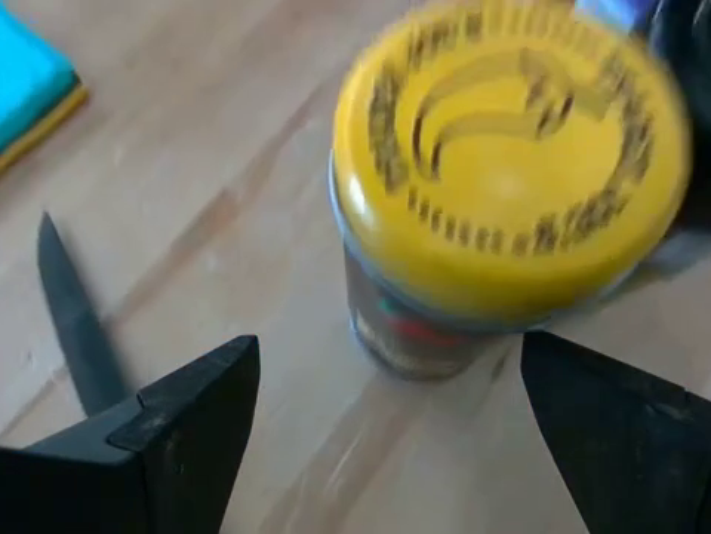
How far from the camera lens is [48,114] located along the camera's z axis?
189 millimetres

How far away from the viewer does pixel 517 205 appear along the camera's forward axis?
0.227 feet

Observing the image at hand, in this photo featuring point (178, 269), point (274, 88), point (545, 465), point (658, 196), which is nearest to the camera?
point (658, 196)

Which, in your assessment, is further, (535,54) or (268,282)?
(268,282)

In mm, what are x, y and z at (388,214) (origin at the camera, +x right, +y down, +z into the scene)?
(5, -8, 70)

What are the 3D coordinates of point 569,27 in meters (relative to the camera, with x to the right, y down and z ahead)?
(0.033, -0.037, 0.076)

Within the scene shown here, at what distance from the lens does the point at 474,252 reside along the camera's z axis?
2.66 inches

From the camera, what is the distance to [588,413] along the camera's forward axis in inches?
3.19

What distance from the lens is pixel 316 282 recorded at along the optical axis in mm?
170

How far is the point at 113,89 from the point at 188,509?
0.598ft

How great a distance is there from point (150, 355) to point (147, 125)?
0.303 ft

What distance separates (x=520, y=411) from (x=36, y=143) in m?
0.21

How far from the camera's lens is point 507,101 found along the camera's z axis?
0.240 feet

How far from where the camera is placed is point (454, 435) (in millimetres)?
155

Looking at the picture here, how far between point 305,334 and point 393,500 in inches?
2.35

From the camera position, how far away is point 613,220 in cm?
6.8

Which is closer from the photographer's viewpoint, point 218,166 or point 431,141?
point 431,141
